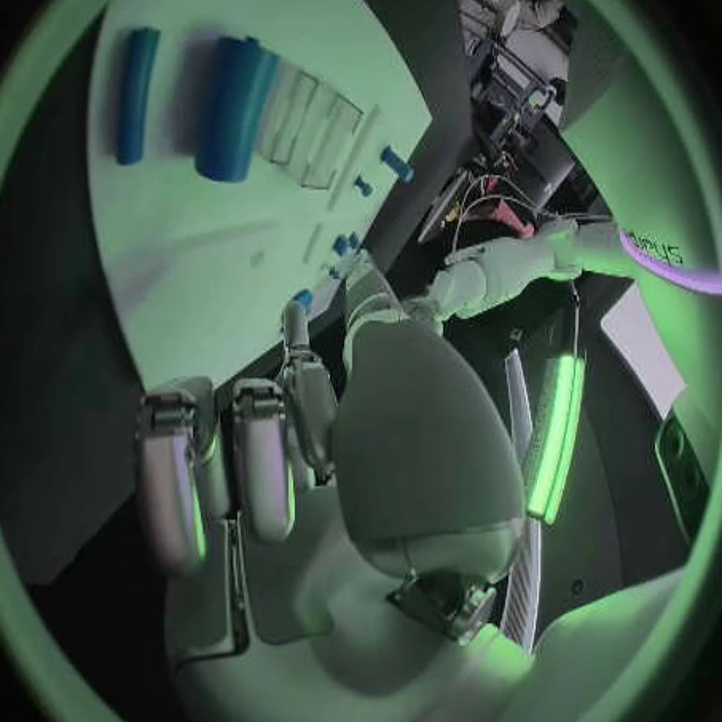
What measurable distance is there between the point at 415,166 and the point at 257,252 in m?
0.333

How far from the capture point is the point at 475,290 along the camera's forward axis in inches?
15.41

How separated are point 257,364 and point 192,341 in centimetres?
20.1

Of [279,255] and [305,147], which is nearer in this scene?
[305,147]

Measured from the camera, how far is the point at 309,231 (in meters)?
0.235

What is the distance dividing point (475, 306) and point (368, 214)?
0.853 ft

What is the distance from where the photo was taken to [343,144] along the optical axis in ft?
0.494

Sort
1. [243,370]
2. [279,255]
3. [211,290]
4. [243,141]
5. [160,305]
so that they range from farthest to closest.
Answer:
[243,370] → [279,255] → [211,290] → [160,305] → [243,141]

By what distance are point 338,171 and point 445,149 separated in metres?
0.368

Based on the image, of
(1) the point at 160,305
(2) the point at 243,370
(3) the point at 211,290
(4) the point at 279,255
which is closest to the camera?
(1) the point at 160,305

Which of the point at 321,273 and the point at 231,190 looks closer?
the point at 231,190

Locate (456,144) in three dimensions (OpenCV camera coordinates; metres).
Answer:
(0.252, -0.441, 0.412)

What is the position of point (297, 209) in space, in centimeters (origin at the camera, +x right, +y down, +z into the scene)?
(-6.3, -12.3, 18.9)

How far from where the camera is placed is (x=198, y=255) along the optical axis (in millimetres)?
124

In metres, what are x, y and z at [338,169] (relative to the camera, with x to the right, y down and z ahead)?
(-0.022, -0.166, 0.196)

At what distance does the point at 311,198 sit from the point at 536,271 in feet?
1.628

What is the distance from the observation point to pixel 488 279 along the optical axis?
39.3cm

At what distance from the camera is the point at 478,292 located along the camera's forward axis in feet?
1.285

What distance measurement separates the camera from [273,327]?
328mm

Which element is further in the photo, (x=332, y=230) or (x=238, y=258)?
(x=332, y=230)

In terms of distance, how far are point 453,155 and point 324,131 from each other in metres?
0.528

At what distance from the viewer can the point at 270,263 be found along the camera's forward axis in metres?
0.212

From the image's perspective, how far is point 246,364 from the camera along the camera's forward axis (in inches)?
12.71
